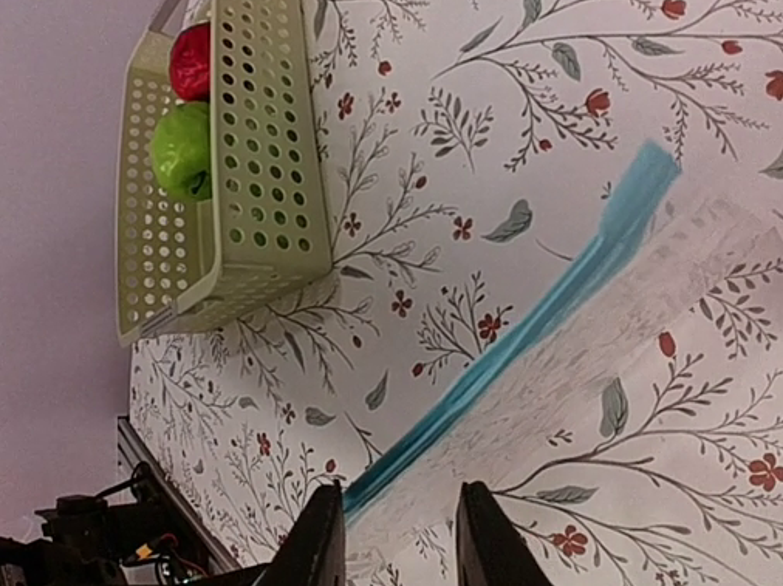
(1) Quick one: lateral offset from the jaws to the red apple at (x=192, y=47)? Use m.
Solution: 0.160 metres left
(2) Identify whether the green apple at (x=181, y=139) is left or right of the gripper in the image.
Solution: left
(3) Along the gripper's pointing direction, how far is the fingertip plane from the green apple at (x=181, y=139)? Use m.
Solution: approx. 0.298 metres
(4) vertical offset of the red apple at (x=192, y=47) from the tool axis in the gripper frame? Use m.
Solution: 0.059 metres up
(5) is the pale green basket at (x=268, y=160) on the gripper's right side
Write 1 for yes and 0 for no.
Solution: 0
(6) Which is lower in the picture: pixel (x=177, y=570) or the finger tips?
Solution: pixel (x=177, y=570)
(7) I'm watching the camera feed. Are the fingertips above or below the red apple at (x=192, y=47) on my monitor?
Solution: below
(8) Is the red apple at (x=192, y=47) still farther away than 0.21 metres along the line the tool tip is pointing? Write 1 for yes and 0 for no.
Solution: 1
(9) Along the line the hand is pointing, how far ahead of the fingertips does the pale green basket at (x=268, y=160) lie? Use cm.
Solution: approx. 23.7 centimetres
